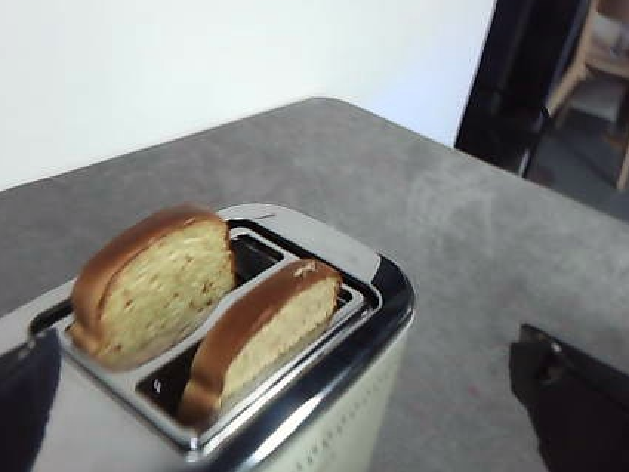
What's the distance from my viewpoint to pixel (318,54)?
roughly 108.8 cm

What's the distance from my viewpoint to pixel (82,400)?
roughly 30.9 cm

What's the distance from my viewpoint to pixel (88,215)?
roughly 74.0 cm

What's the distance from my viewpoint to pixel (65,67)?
roughly 73.4 cm

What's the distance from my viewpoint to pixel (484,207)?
roughly 90.0 cm

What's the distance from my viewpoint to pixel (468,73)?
roughly 158.9 cm

